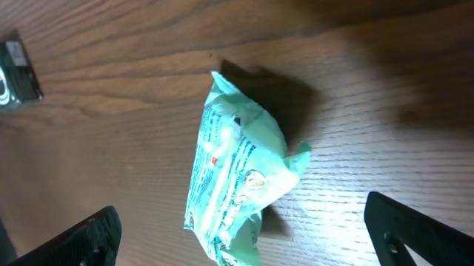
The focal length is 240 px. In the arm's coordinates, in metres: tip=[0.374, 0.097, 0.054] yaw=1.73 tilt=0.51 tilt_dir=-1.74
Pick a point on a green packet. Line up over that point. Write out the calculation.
Green packet: at (246, 171)
Going straight down, the gripper lands at: (262, 187)
Gap right in the image ≈ -0.008 m
Gap up in the image ≈ 0.008 m
Image right, in the arm's axes = (cos(yaw), sin(yaw)) = (cos(1.73), sin(1.73)) = (-0.159, 0.987)
Image up, in the arm's axes = (-sin(yaw), cos(yaw)) = (-0.987, -0.159)
Move = gap right × image right + gap up × image up = -0.008 × (-0.159, 0.987) + 0.008 × (-0.987, -0.159) = (-0.007, -0.009) m
Target = tip + move = (0.374, 0.097) + (-0.007, -0.009) = (0.367, 0.088) m
Distance to move = √((-0.007)² + (-0.009)²) = 0.011 m
Lined up already (within 0.02 m)? 0.011 < 0.02, so yes
